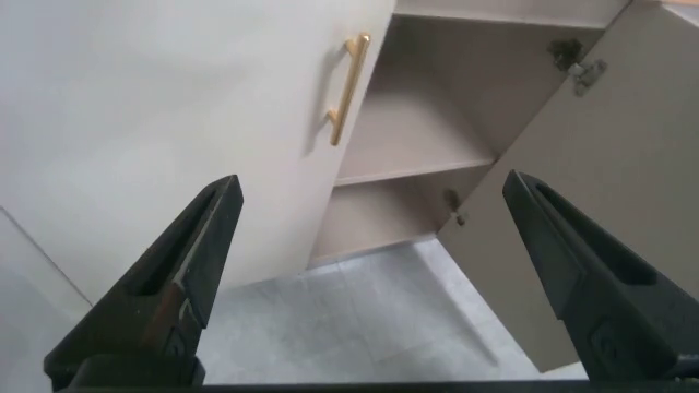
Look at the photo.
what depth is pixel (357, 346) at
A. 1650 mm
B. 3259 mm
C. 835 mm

C

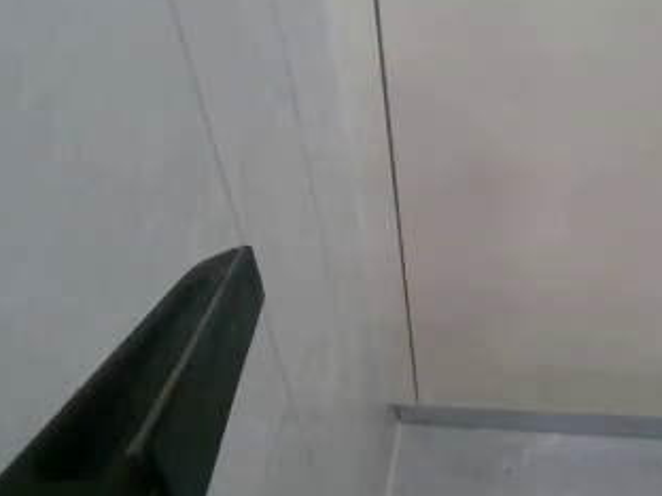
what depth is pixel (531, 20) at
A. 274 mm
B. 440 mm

B

